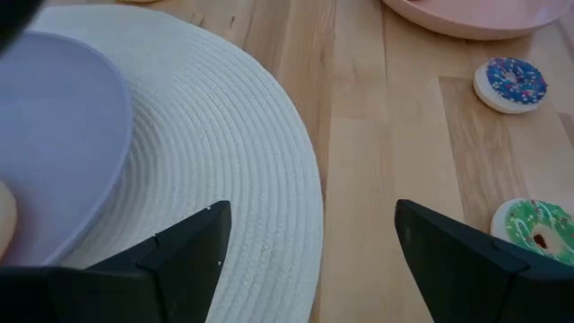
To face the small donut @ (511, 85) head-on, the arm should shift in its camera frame up.
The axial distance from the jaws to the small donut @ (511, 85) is 0.123m.
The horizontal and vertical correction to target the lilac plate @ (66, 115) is 0.160m left and 0.020m up.
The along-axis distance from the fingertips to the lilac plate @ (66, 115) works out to 0.096m.
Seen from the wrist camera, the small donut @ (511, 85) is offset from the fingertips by 0.153m right.
